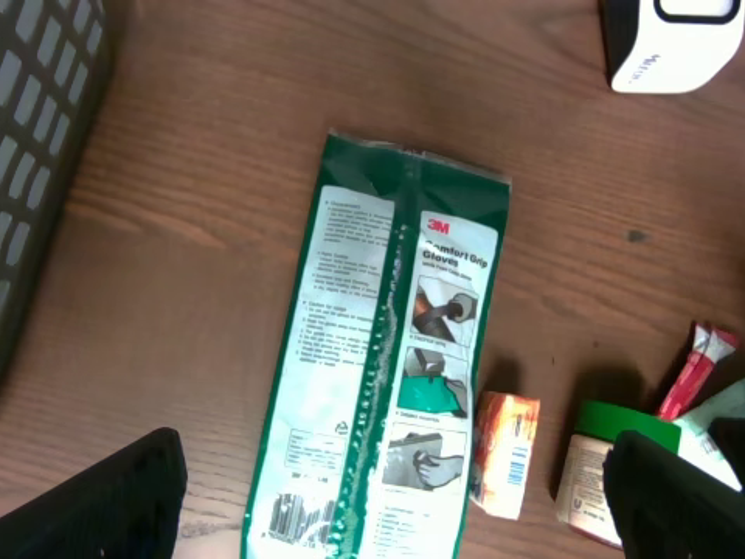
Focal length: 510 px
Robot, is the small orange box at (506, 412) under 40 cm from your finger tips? yes
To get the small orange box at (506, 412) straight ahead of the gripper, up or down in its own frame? down
